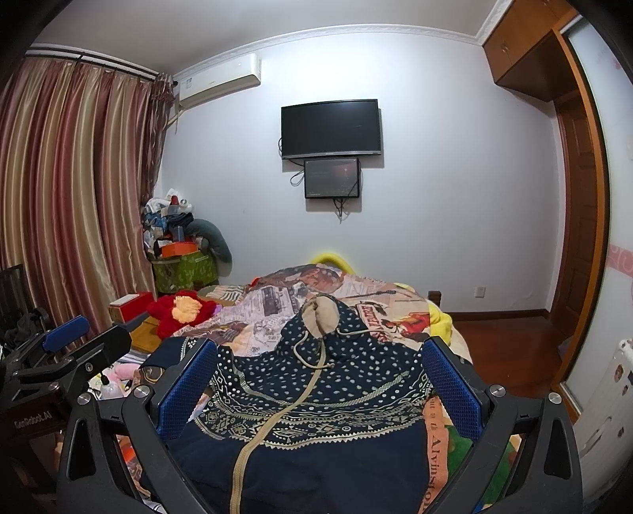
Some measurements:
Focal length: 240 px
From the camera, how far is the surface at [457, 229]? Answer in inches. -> The depth is 63.7in.
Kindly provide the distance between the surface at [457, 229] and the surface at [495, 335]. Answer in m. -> approx 0.900m
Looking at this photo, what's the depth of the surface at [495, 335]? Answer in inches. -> The surface at [495, 335] sits about 58.3in away.
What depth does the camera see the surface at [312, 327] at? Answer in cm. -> Approximately 69.4cm.
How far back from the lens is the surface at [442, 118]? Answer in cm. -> The depth is 141.6cm.
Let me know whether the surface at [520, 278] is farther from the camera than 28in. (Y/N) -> Y.
